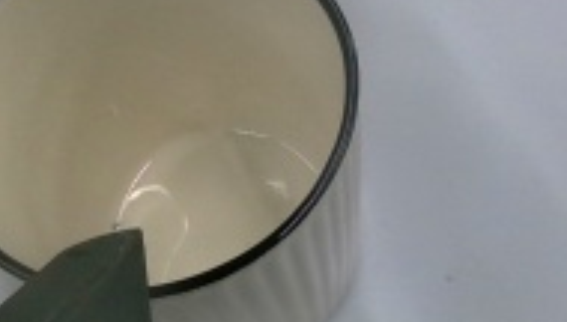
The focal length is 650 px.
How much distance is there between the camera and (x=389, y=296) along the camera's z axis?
0.671 feet

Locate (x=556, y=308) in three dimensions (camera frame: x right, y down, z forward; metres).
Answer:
(0.087, 0.047, 0.196)

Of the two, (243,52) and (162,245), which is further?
(162,245)

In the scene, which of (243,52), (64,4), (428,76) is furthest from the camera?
(428,76)

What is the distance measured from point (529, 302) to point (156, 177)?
13.4 cm

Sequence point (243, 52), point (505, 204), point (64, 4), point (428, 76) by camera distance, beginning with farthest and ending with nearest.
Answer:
point (428, 76) > point (505, 204) > point (243, 52) > point (64, 4)

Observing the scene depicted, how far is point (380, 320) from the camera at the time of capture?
0.661ft

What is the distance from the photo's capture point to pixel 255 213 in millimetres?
224

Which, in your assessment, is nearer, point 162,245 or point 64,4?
point 64,4

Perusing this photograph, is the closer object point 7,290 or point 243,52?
point 243,52

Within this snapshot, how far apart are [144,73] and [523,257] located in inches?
5.16

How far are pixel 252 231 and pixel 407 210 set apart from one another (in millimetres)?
53

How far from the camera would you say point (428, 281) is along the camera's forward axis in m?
0.205

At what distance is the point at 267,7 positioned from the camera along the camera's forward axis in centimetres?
15.9

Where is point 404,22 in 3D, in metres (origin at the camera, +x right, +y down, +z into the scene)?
(0.047, -0.053, 0.252)

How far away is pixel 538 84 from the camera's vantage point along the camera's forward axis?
233 millimetres

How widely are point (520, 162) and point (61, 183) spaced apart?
0.148 metres

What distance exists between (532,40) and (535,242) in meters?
0.081

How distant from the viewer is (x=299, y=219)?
0.384 ft

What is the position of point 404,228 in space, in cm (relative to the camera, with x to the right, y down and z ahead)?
(4.1, 2.3, 21.4)

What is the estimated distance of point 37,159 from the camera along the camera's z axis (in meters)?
0.170

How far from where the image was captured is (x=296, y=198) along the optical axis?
22.4 cm

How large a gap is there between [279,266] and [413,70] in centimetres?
13.8
